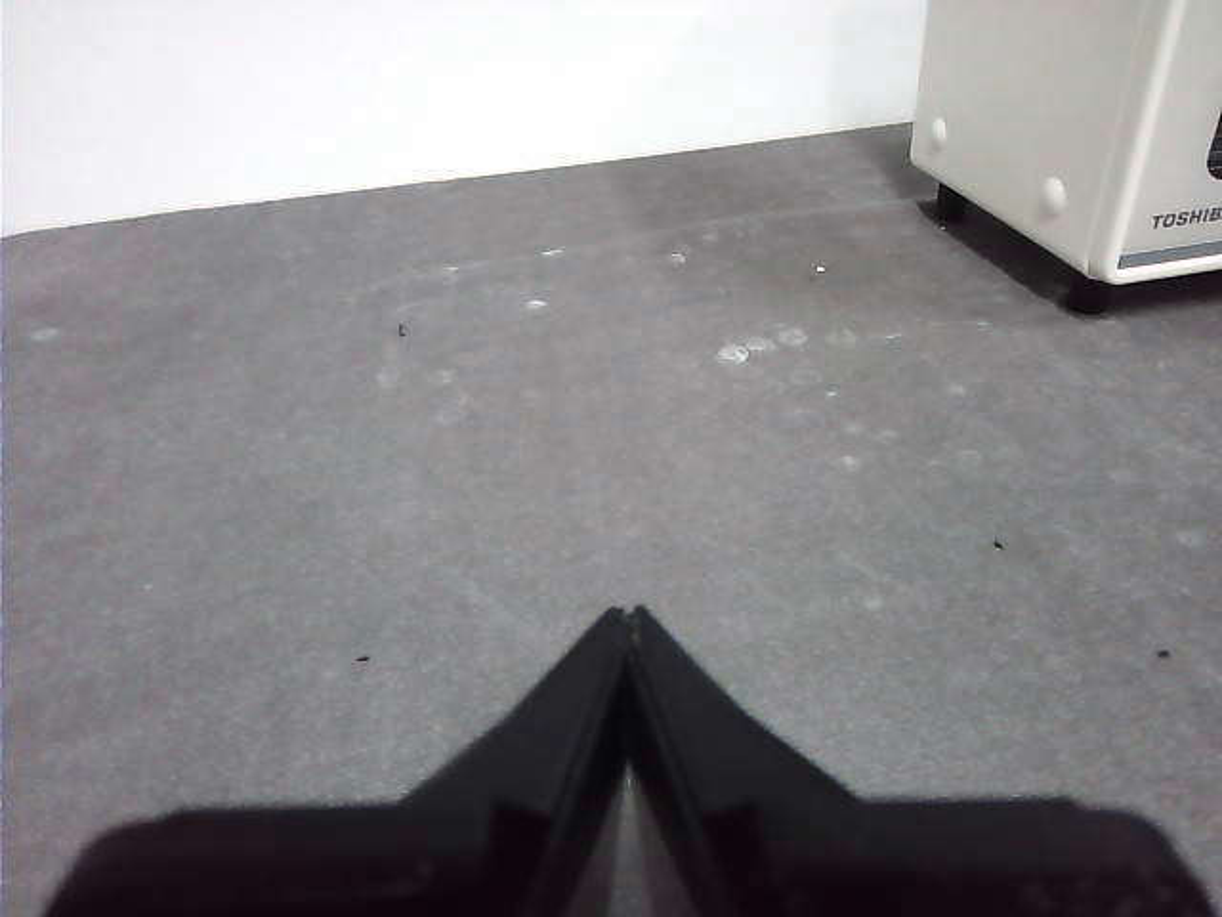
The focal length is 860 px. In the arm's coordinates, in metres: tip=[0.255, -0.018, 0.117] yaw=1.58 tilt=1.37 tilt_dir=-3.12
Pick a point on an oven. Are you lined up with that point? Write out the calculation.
Oven: at (1089, 134)
Where the gripper would land if it went straight down: below the image
Offset right in the image ~ 0.210 m
Offset up in the image ~ 0.317 m
Image right, in the arm's axes = (cos(yaw), sin(yaw)) = (cos(1.58), sin(1.58)) = (-0.009, 1.000)
Image up, in the arm's axes = (-sin(yaw), cos(yaw)) = (-1.000, -0.009)
Move = offset right * image right + offset up * image up = 0.210 * (-0.009, 1.000) + 0.317 * (-1.000, -0.009) = (-0.319, 0.207) m
Target = tip + move = (0.255, -0.018) + (-0.319, 0.207) = (-0.064, 0.189) m
Length of the move = sqrt((-0.319)**2 + 0.207**2) = 0.380 m
Lined up (within 0.02 m)? 0.380 >= 0.02, so no
